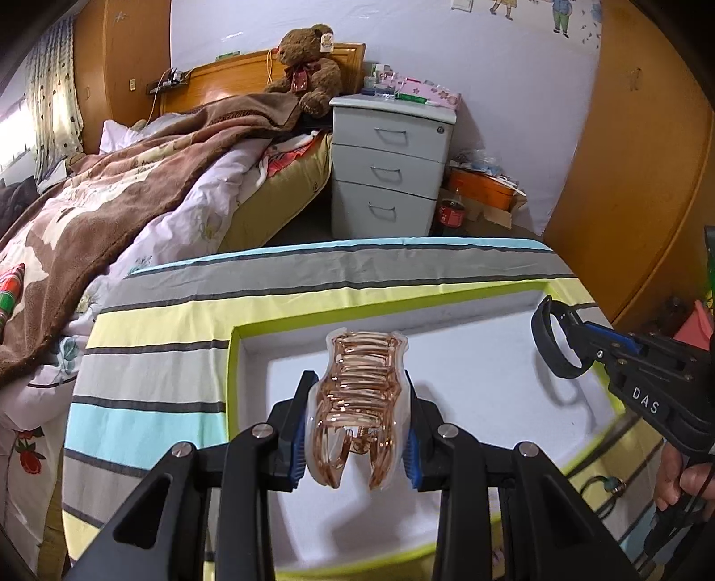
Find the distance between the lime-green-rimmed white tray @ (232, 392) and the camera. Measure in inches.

5.5in, roughly.

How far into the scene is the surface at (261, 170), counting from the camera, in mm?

I'd estimate 659mm.

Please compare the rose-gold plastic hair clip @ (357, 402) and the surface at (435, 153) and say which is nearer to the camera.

Looks like the rose-gold plastic hair clip @ (357, 402).

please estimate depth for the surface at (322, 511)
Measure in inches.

4.8in.

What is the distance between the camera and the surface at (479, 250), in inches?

It's 11.5in away.

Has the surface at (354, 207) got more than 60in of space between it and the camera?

No

